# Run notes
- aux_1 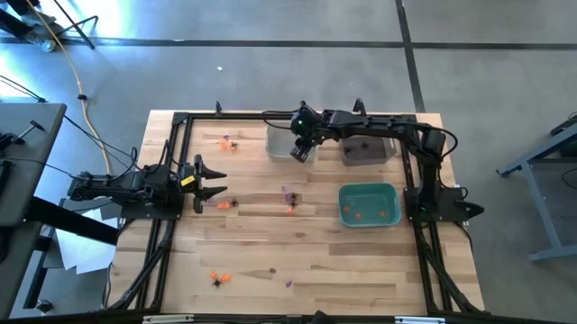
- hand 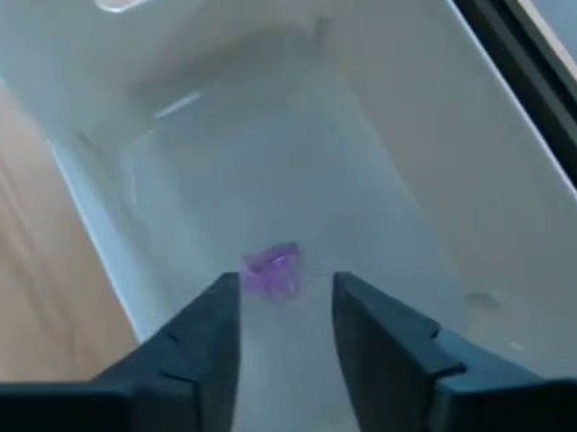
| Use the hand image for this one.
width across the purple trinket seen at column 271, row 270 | 2.6 cm |
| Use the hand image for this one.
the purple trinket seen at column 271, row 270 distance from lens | 20.1 cm |
